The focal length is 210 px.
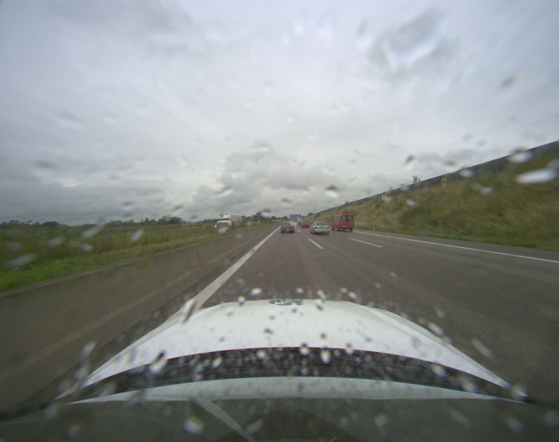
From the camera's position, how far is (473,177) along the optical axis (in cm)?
2803

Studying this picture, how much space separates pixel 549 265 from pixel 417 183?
3853 centimetres

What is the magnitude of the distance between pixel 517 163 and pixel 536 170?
392 centimetres

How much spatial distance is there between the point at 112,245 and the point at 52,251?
3.93 feet

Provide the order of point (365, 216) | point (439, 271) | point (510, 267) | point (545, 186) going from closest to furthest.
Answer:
point (439, 271), point (510, 267), point (545, 186), point (365, 216)

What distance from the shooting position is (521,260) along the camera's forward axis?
7456 millimetres

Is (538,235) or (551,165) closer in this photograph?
(538,235)

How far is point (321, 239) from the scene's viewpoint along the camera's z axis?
17091mm

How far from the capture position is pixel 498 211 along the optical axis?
1776 cm

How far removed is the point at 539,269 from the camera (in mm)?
6121

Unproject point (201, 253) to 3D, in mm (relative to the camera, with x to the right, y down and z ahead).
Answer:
(-2359, 963, 6037)

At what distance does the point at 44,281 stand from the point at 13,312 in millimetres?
536

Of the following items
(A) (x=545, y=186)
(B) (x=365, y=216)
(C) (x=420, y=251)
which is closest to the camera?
(C) (x=420, y=251)

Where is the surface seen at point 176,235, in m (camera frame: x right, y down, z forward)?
(-4.20, 0.63, 8.18)

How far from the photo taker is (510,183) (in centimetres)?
2014

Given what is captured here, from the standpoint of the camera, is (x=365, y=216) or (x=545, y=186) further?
(x=365, y=216)

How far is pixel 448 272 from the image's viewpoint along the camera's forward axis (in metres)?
6.01

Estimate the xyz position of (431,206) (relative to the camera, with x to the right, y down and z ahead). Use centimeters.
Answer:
(2036, -178, 2873)

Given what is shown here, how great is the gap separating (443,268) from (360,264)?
7.85 feet

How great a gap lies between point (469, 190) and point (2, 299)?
33730 mm

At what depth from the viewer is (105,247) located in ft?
15.8

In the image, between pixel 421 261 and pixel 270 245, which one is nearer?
pixel 421 261

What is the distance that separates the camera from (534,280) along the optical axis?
5.06 m
